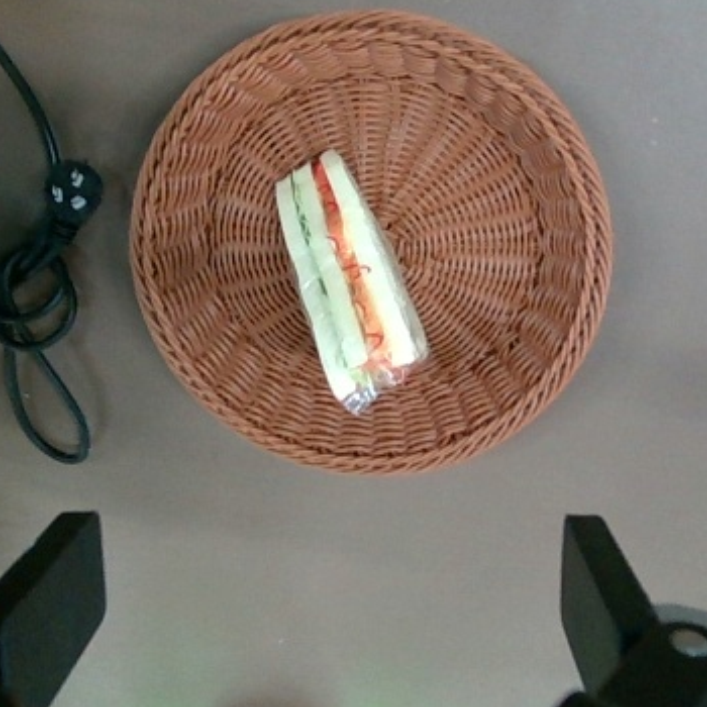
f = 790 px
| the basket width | 291 mm |
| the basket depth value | 498 mm |
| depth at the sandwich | 439 mm |
